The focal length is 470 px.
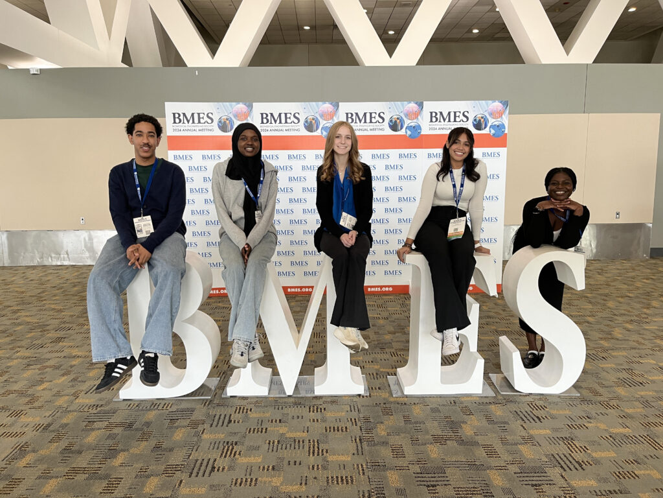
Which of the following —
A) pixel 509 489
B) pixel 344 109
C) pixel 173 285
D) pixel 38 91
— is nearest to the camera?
pixel 509 489

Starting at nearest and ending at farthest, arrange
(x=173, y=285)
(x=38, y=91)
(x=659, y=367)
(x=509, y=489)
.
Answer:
(x=509, y=489) < (x=173, y=285) < (x=659, y=367) < (x=38, y=91)

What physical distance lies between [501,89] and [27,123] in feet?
20.8

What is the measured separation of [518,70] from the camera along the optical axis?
6.09 m

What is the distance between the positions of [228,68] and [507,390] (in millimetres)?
4992

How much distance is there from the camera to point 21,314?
4527mm

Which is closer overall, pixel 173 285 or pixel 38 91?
pixel 173 285

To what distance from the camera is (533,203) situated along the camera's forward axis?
9.91 ft

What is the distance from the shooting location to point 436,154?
5.07 m

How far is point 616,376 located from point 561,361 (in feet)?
1.92

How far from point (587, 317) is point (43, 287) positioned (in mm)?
5909

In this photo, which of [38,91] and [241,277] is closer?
[241,277]

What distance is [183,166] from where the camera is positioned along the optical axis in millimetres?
5012

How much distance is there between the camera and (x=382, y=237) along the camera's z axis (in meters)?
5.15

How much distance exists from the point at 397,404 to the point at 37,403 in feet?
6.91

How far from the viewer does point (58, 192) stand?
6480mm

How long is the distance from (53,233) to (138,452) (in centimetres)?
543

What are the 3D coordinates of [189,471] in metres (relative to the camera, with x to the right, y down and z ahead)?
(-0.63, 0.99, 2.09)

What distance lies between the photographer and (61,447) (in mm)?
2291

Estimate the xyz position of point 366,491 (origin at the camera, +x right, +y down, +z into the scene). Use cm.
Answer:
(15, 101, 195)

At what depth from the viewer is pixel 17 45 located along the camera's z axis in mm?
4715

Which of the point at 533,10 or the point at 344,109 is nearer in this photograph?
the point at 344,109

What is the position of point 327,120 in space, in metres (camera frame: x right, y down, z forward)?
(-0.04, -1.38, 5.05)
